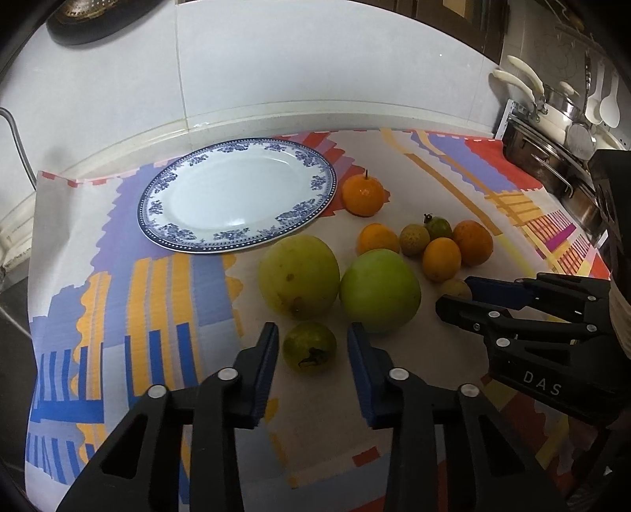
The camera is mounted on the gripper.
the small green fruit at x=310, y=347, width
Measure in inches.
1.1 inches
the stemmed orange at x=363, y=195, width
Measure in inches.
1.6 inches
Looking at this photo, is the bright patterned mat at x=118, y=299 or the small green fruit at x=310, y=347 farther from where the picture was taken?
the bright patterned mat
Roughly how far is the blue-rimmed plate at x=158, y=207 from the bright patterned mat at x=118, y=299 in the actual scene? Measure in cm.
10.8 centimeters
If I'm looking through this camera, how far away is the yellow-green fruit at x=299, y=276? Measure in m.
0.122 meters
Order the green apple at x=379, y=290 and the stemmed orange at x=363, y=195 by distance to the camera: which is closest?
the green apple
